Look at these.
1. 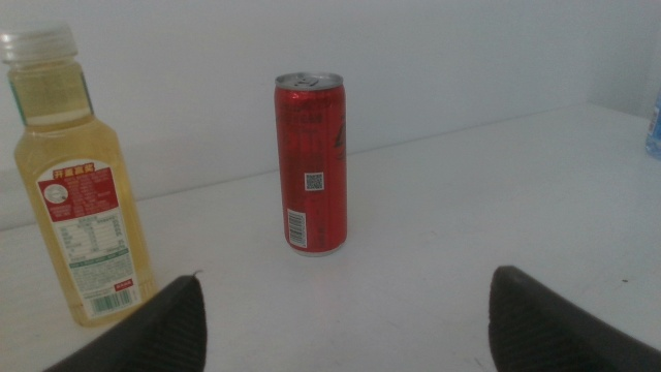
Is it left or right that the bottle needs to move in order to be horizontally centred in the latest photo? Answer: right
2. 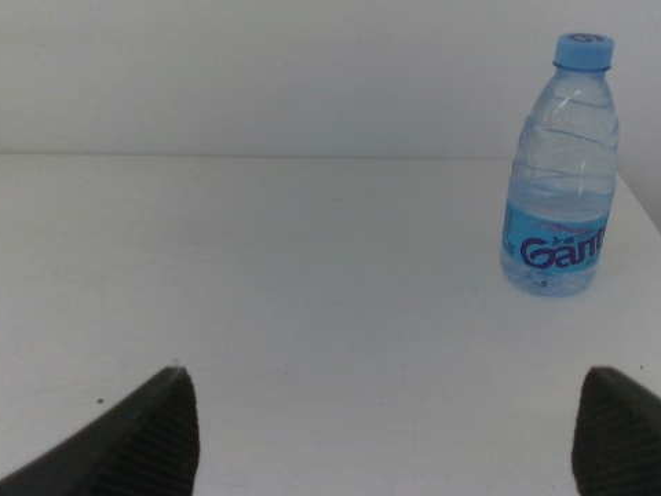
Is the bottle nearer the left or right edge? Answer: right
